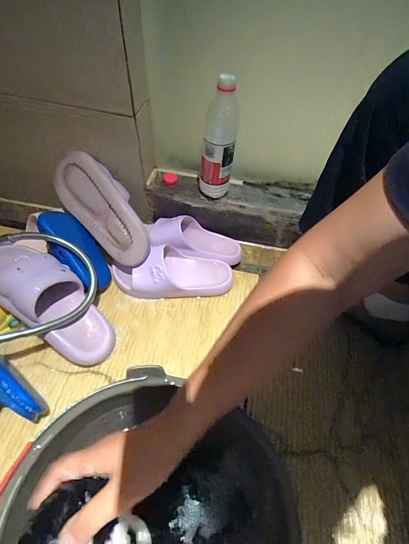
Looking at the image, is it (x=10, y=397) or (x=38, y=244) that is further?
(x=38, y=244)

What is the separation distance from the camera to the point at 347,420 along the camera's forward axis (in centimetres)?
49.5

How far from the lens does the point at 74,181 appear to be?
0.602 m

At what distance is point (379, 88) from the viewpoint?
321 millimetres

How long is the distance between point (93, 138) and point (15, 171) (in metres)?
0.301

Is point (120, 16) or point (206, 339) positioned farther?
point (206, 339)

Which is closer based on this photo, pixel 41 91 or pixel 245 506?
pixel 245 506

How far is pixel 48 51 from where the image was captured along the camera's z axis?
1.426 ft

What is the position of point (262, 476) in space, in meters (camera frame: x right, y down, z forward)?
(0.062, 0.219, 0.325)

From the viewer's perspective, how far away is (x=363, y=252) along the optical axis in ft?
0.855

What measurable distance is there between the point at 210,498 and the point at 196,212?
20.61 inches

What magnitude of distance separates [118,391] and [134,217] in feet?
1.084

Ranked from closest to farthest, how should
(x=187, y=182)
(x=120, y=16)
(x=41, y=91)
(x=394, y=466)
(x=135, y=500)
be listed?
(x=135, y=500) → (x=120, y=16) → (x=394, y=466) → (x=41, y=91) → (x=187, y=182)

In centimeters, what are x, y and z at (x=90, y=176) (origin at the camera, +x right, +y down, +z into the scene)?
(-22.1, -18.4, 58.7)

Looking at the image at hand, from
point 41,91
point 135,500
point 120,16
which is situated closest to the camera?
point 135,500

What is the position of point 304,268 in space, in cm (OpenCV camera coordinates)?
(9.5, -0.3, 29.0)

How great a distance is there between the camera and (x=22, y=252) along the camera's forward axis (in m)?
0.548

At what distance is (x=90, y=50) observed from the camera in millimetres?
411

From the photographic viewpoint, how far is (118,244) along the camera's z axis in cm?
58.4

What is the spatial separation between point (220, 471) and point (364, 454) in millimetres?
276

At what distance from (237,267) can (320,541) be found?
0.470 metres

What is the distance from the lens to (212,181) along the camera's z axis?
0.599 m

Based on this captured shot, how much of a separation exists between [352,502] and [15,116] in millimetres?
878
